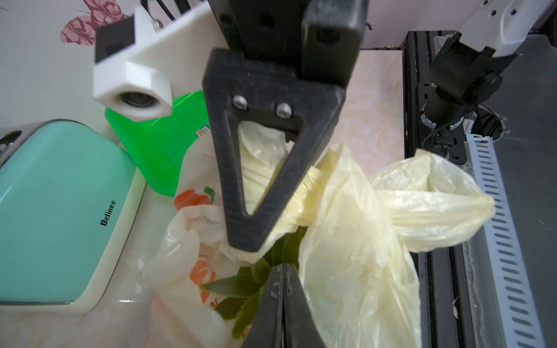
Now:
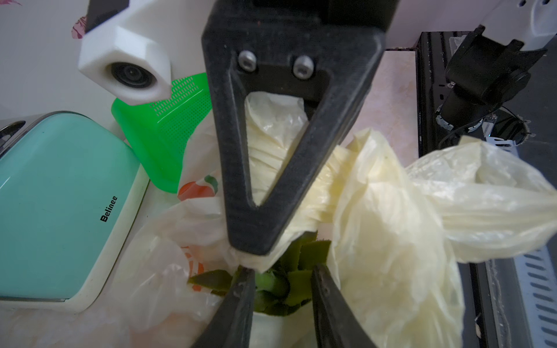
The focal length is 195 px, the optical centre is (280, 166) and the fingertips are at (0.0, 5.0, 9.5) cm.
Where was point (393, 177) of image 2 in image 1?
[355, 190]
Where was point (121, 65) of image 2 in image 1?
[129, 92]
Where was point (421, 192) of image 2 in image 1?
[376, 200]
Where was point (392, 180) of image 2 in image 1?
[354, 192]
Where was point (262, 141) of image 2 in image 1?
[253, 163]
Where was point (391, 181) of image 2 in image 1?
[353, 193]
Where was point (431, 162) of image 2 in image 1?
[391, 172]
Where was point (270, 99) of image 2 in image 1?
[258, 130]
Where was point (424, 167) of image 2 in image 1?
[385, 176]
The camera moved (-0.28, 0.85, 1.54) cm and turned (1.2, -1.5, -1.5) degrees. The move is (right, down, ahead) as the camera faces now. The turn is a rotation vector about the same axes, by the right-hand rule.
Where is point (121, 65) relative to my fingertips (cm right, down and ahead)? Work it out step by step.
In image 1: (129, 92)
Lens distortion: small
Without the rotation = (129, 92) rotated by (-1.2, 1.5, 1.5) degrees = (140, 94)
Disparity in y = 94 - 65 = 29 px
Pixels from centre = 94 - 166 = -72 px
Depth = (focal length · move down - pixels from centre · move ahead) / disparity = (195 · 0.85 - (-72) · 1.54) / 29 = (165.75 - (-110.88)) / 29 = 276.63 / 29 = 9.5 cm
Right of the camera ≈ -7.8 cm
Down from the camera ≈ -4.7 cm
Offset = (right, down, depth) - fingertips = (-7.8, -4.7, 9.5) - (0.0, 5.0, 9.5) = (-7.8, -9.7, 0.0) cm
If I closed now, would that point be between the fingertips? no
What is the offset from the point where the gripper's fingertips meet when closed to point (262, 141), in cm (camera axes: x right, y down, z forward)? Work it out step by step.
In image 1: (253, 163)
Lens distortion: small
Without the rotation = (253, 163) rotated by (-1.2, 1.5, 1.5) degrees = (258, 166)
Disparity in y = 166 - 141 = 25 px
Pixels from centre = 166 - 166 = 0 px
Depth = (focal length · move down - pixels from centre · move ahead) / disparity = (195 · 0.85 - 0 · 1.54) / 25 = (165.75 - 0) / 25 = 165.75 / 25 = 6.6 cm
Right of the camera = (x - centre x) · depth / focal length = (262 - 280) · 6.6 / 195 = -0.6 cm
Down from the camera = (y - centre y) · depth / focal length = (141 - 166) · 6.6 / 195 = -0.8 cm
Offset = (right, down, depth) - fingertips = (-0.6, -0.8, 6.6) - (0.0, 5.0, 9.5) = (-0.6, -5.8, -2.9) cm
If I closed now, would that point be between the fingertips? no
